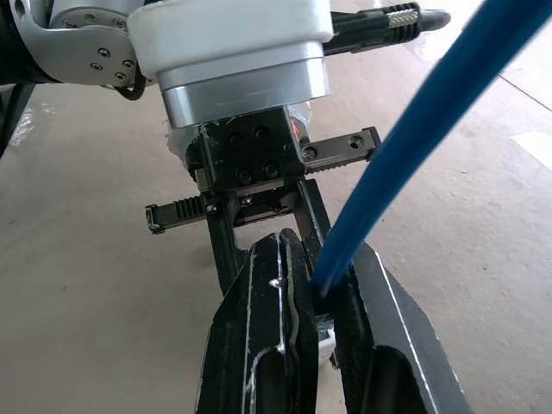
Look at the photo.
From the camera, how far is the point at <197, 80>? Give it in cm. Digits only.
8.2
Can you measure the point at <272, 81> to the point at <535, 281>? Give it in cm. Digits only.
15.2
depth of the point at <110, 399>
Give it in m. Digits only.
0.136
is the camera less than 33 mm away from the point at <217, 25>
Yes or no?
no
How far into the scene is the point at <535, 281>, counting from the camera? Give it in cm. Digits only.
15.3
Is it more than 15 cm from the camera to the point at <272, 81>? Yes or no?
no
